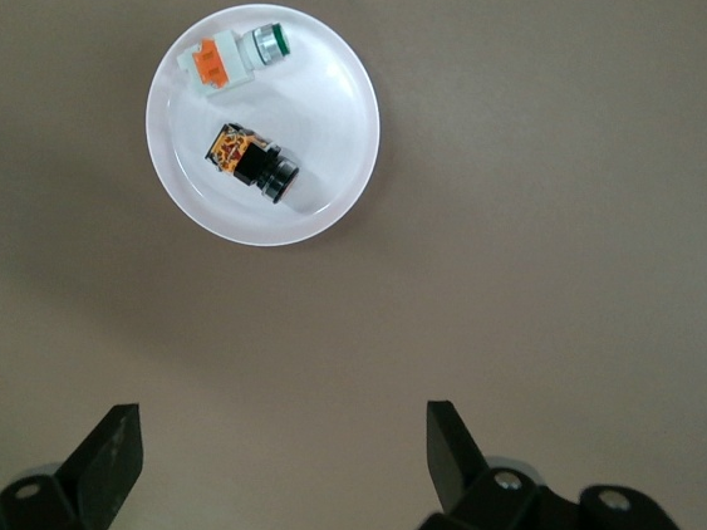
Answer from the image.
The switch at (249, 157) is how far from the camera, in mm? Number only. 370
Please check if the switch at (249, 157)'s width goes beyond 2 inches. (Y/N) N.
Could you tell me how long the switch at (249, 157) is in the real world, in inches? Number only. 2.6
